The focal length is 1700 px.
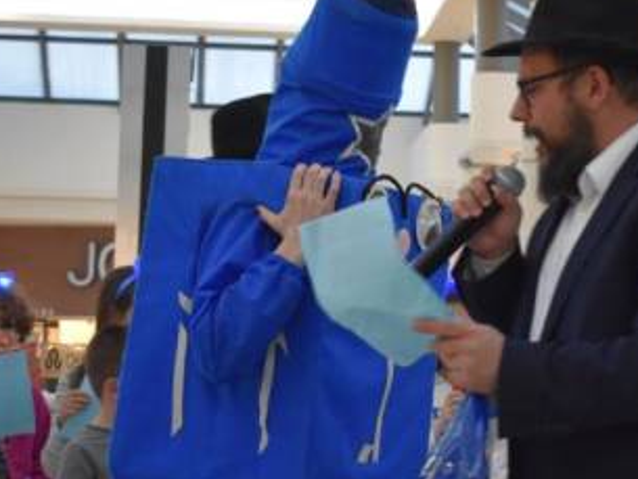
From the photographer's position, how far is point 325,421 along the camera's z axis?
2.78m

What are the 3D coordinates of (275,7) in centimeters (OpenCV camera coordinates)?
(-56, -297, 2180)

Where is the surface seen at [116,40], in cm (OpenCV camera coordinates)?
(-327, -321, 2776)

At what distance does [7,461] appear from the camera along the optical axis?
18.1 feet

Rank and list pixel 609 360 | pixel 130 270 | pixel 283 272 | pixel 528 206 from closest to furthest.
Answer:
pixel 609 360 < pixel 283 272 < pixel 130 270 < pixel 528 206

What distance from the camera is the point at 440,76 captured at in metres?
22.8

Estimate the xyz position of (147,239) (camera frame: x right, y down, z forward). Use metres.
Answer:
(-0.28, 0.00, 2.81)

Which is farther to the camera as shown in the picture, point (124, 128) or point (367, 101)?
point (124, 128)

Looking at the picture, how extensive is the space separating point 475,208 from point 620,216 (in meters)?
0.21

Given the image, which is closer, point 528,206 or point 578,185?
point 578,185

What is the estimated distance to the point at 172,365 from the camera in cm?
278

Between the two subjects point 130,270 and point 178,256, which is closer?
point 178,256

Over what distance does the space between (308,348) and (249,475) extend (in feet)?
0.74

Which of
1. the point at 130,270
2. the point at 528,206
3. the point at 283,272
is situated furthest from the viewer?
the point at 528,206

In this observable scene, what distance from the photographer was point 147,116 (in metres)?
5.74

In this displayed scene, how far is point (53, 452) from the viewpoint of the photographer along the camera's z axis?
201 inches

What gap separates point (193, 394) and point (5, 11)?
773 inches

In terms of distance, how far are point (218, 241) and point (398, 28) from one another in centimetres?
49

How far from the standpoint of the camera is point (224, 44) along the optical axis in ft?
92.1

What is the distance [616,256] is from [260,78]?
1037 inches

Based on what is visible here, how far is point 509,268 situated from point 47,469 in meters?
2.82

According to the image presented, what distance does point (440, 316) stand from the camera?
7.33ft

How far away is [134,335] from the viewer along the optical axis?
279 cm
